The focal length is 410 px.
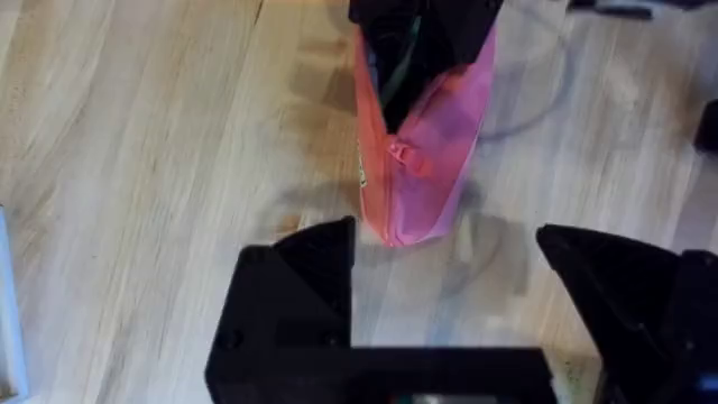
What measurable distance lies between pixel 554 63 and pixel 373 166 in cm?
20.4

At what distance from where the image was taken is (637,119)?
362 millimetres

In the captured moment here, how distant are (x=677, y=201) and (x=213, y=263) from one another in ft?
1.362

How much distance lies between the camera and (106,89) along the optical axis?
1.281 ft

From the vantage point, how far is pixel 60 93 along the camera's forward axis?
1.288 ft

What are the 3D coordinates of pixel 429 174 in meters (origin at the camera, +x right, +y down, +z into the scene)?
(0.055, -0.024, 0.303)

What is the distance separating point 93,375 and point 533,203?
0.430 metres

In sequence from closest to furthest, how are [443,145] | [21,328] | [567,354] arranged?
[443,145] < [567,354] < [21,328]

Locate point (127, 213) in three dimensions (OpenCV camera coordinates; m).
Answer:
(-0.214, 0.007, 0.383)

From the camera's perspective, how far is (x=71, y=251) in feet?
1.259

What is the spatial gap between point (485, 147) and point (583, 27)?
0.141 m

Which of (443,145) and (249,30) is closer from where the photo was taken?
(443,145)

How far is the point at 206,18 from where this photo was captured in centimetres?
38.9

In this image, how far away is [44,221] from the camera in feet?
1.269

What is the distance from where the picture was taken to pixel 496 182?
365mm

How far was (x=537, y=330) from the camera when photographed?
14.05 inches

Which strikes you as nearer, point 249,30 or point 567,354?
point 567,354

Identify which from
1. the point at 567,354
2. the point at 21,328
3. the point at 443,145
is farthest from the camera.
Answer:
the point at 21,328

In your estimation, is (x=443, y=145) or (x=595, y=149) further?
(x=595, y=149)

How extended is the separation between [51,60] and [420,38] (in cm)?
36.3

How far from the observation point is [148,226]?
1.250 feet

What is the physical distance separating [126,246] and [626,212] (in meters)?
0.453

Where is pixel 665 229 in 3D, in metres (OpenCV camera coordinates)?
(0.270, 0.020, 0.356)
